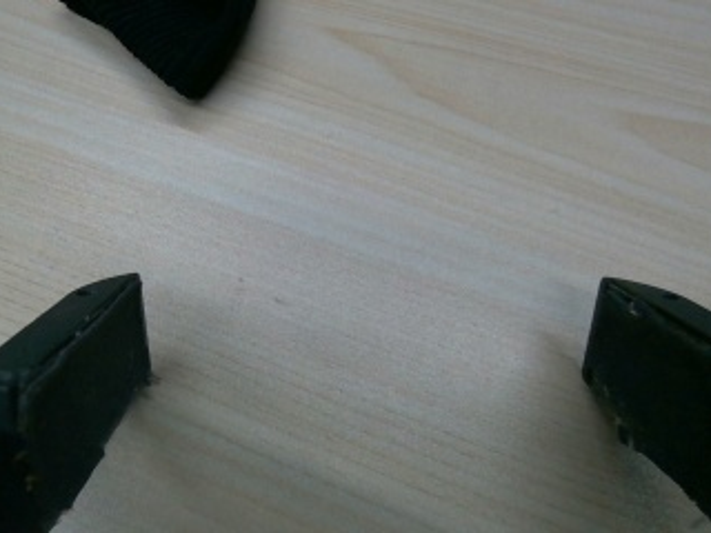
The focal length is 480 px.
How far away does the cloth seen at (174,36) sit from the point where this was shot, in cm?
13.5
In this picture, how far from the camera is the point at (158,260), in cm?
11.2
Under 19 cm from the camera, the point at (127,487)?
yes
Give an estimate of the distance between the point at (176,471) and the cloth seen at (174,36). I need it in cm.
11.6
